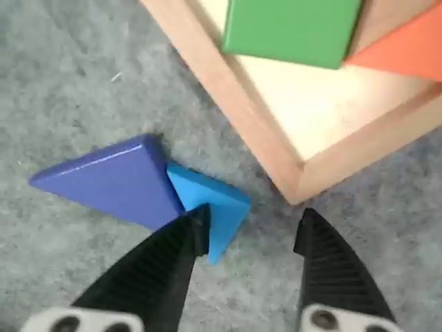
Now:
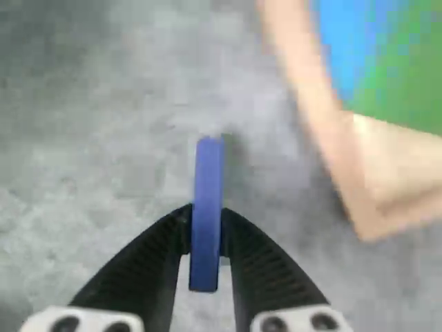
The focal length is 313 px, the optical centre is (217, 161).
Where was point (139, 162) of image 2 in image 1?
[39, 137]
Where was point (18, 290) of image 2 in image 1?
out of view
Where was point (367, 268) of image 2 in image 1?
hidden
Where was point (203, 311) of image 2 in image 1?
hidden
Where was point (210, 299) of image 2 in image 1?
hidden
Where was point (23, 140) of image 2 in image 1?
out of view
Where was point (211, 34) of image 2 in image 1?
out of view
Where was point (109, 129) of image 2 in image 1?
out of view
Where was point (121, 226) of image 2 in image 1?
[42, 212]
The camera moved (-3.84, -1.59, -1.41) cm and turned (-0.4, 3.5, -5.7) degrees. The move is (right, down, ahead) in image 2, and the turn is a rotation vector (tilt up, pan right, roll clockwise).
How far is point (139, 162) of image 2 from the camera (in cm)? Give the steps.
Match in image 1: (39, 137)
Lens distortion: small
With the camera's turn undone = (39, 137) rotated by (0.4, -3.5, 5.7) degrees = (16, 115)
Disparity in x = 16 - 139 = -123 px
Pixels from centre = 16 - 217 = -201 px
Depth = (focal length * move right - pixels from centre * move ahead) / disparity = (313 * (-3.84) - (-201) * (-1.41)) / (-123) = (-1201.92 - 283.41) / (-123) = -1485.33 / (-123) = 12.1 cm
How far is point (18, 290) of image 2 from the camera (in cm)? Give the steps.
Match in image 1: out of view, so can't triangulate
Estimated depth: about 15.7 cm
